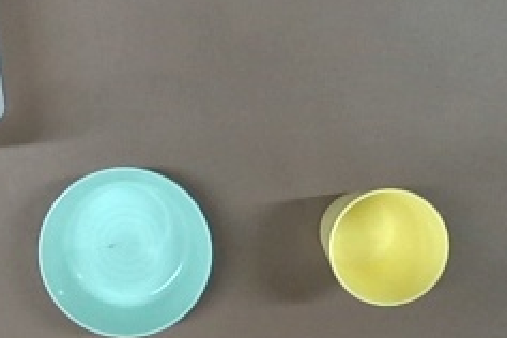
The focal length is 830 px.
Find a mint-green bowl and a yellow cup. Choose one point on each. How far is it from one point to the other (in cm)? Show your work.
Mint-green bowl: pixel (125, 234), depth ~ 60.9 cm
Yellow cup: pixel (386, 240), depth ~ 58.0 cm
Difference in the image plane ~ 18.4 cm
Depth difference = 60.9 - 58.0 = 2.9 cm
Straight-line distance = sqrt(difference in the image plane**2 + depth difference**2) = sqrt(18.4**2 + 2.9**2) = 18.6 cm
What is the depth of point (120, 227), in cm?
60.9
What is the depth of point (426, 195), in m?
0.61
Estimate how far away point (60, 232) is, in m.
0.60
